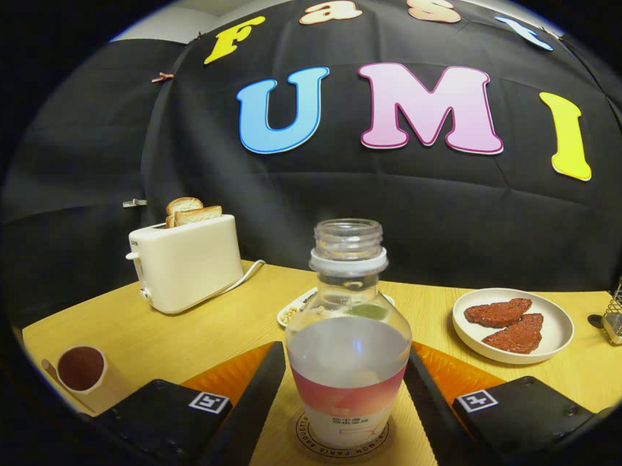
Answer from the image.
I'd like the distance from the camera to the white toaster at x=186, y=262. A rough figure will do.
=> 37 cm
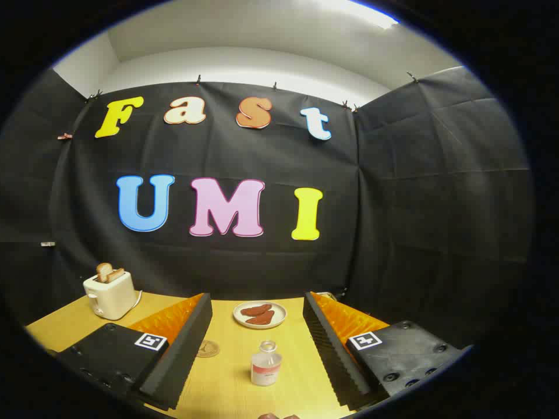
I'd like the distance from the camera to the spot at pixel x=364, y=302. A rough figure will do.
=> 88 cm
